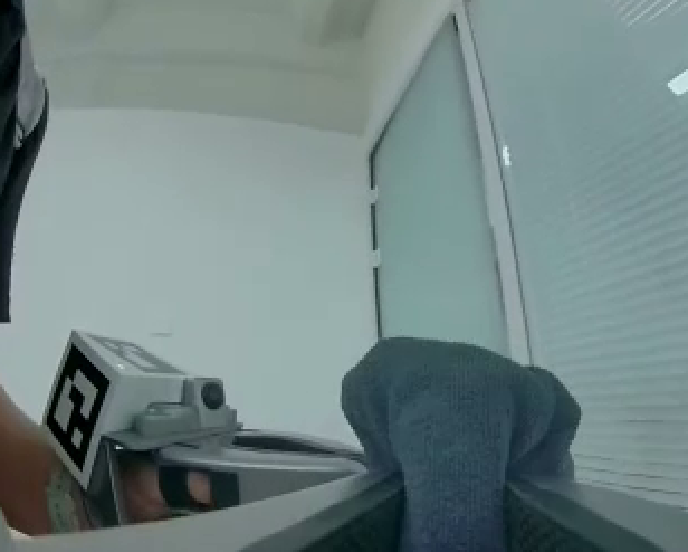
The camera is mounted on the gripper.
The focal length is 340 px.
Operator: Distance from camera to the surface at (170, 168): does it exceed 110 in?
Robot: no
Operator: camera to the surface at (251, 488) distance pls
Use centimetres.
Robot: 14.7 cm
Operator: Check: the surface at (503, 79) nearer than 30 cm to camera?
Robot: no
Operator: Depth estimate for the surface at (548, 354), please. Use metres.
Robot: 0.544 m
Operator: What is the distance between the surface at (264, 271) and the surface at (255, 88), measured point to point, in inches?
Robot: 43.6 in
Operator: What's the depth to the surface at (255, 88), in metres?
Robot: 1.860 m
